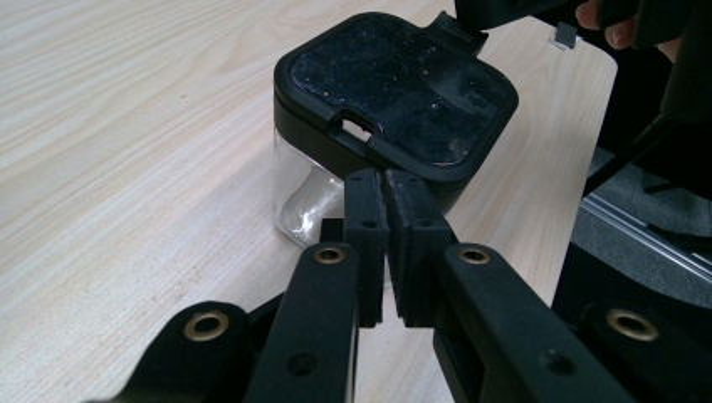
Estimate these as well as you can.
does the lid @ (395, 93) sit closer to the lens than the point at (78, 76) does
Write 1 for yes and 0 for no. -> 1
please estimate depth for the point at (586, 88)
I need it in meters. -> Its depth is about 0.322 meters.
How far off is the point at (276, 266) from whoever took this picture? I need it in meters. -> 0.172 meters from the camera.
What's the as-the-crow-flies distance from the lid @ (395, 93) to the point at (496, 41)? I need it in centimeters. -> Looks like 27.3 centimeters.
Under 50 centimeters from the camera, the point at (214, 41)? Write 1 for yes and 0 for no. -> 1
